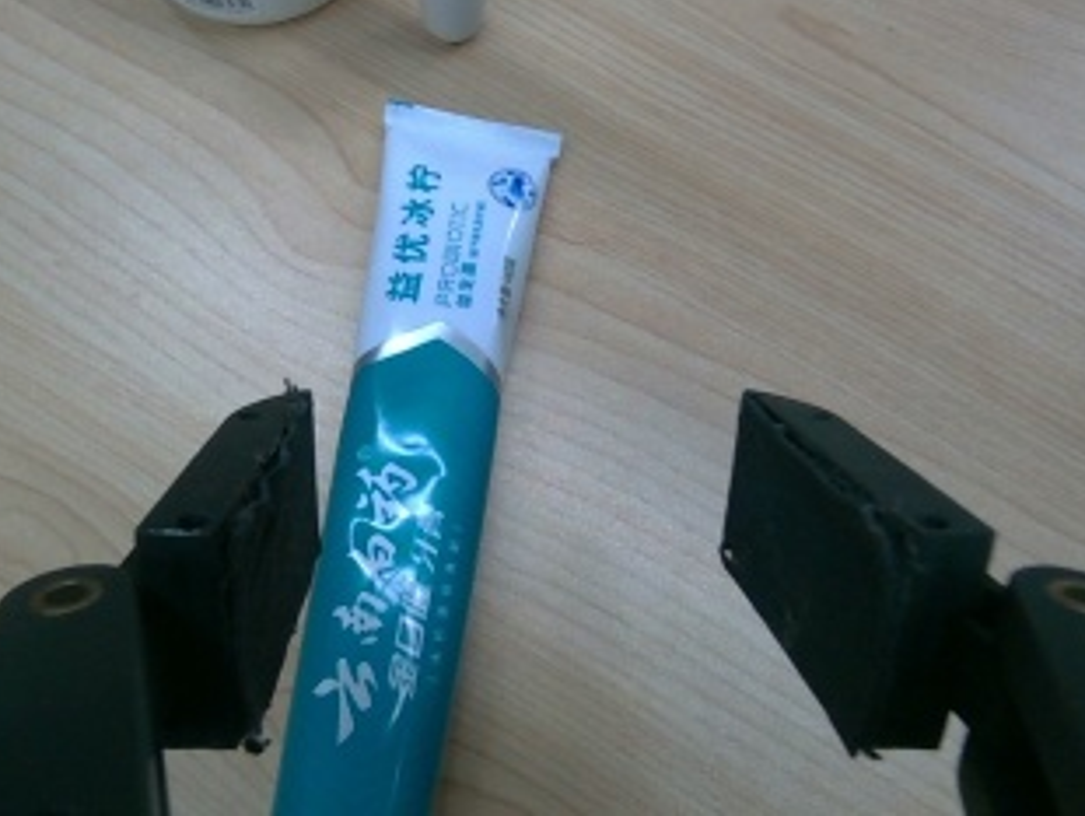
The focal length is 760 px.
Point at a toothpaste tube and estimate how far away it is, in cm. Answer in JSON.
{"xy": [463, 162], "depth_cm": 18.8}
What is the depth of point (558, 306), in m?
0.191
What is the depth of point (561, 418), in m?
0.184
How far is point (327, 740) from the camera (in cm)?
14.2
